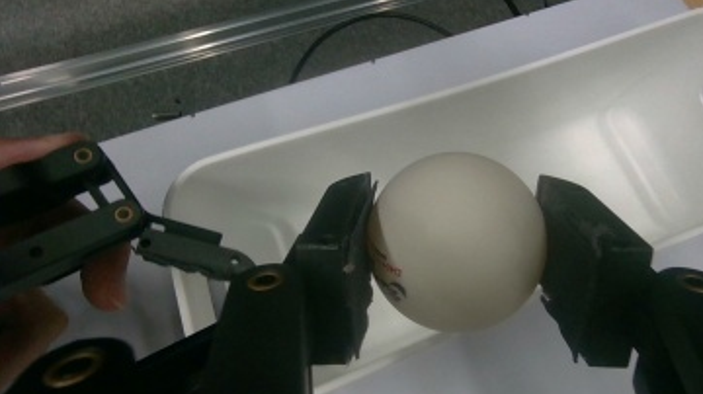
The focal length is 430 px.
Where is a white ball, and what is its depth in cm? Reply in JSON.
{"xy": [422, 242], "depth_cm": 8.3}
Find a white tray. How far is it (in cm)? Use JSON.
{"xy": [666, 116], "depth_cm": 26.2}
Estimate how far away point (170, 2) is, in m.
1.11
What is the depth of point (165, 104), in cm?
104.1
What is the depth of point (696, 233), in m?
0.17
